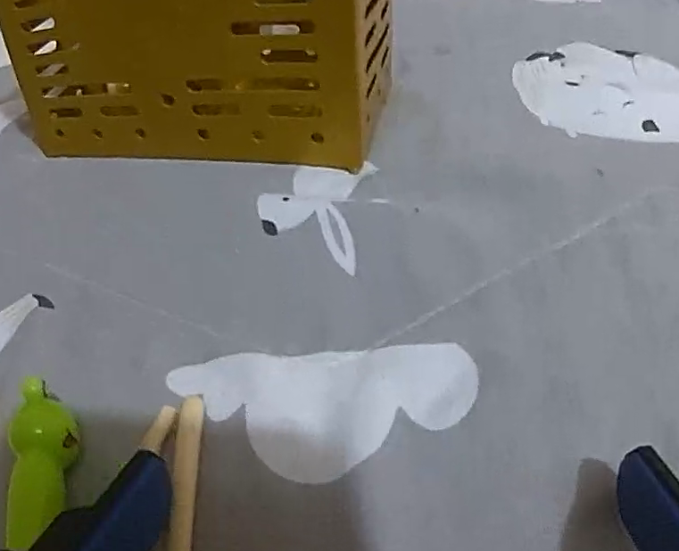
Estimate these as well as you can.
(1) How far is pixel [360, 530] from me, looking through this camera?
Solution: Pixel [360, 530] sits about 109mm away.
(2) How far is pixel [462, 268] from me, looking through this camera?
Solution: Pixel [462, 268] sits about 157mm away.
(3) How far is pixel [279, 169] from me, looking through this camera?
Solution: Pixel [279, 169] sits about 196mm away.
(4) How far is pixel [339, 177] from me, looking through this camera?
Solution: Pixel [339, 177] sits about 190mm away.
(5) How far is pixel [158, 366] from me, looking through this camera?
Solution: Pixel [158, 366] sits about 142mm away.
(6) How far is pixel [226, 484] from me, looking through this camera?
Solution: Pixel [226, 484] sits about 119mm away.
